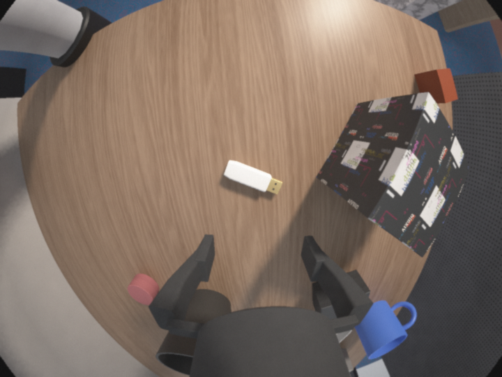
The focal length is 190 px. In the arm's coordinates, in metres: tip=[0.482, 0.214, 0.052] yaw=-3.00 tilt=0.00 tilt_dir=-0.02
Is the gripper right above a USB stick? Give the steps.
USB stick: pixel (252, 177)
Spot straight below the gripper: (257, 224)
Offset right in the picture: about -0.007 m
Offset up in the picture: about 0.051 m
Picture right, in the arm's axes = (cos(yaw), sin(yaw)) = (cos(-3.00), sin(-3.00)) = (-0.990, -0.141)
Picture up, in the arm's axes = (-sin(yaw), cos(yaw)) = (0.141, -0.990)
Move = offset right * picture right + offset up * picture up = -0.007 * (-0.990, -0.141) + 0.051 * (0.141, -0.990) = (0.014, -0.050) m
Goal = tip + move = (0.482, 0.214) + (0.014, -0.050) = (0.496, 0.164) m
Distance to move = sqrt(0.014^2 + (-0.050)^2) = 0.052 m
Lined up (within 0.02 m)? 0.052 >= 0.02, so no
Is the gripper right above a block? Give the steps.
Block: pixel (431, 86)
Spot straight below the gripper: (257, 224)
Offset right in the picture: about 0.195 m
Offset up in the picture: about 0.171 m
Picture right, in the arm's axes = (cos(yaw), sin(yaw)) = (cos(-3.00), sin(-3.00)) = (-0.990, -0.141)
Picture up, in the arm's axes = (-sin(yaw), cos(yaw)) = (0.141, -0.990)
Move = offset right * picture right + offset up * picture up = 0.195 * (-0.990, -0.141) + 0.171 * (0.141, -0.990) = (-0.169, -0.197) m
Goal = tip + move = (0.482, 0.214) + (-0.169, -0.197) = (0.313, 0.017) m
Distance to move = sqrt((-0.169)^2 + (-0.197)^2) = 0.260 m
Lined up (within 0.02 m)? 0.260 >= 0.02, so no
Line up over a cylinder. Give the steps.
Cylinder: pixel (143, 289)
Spot straight below the gripper: (257, 224)
Offset right in the picture: about -0.144 m
Offset up in the picture: about -0.094 m
Picture right, in the arm's axes = (cos(yaw), sin(yaw)) = (cos(-3.00), sin(-3.00)) = (-0.990, -0.141)
Picture up, in the arm's axes = (-sin(yaw), cos(yaw)) = (0.141, -0.990)
Move = offset right * picture right + offset up * picture up = -0.144 * (-0.990, -0.141) + (-0.094) * (0.141, -0.990) = (0.129, 0.113) m
Goal = tip + move = (0.482, 0.214) + (0.129, 0.113) = (0.611, 0.327) m
Distance to move = sqrt(0.129^2 + 0.113^2) = 0.171 m
Already lined up (within 0.02 m)? 0.171 >= 0.02, so no
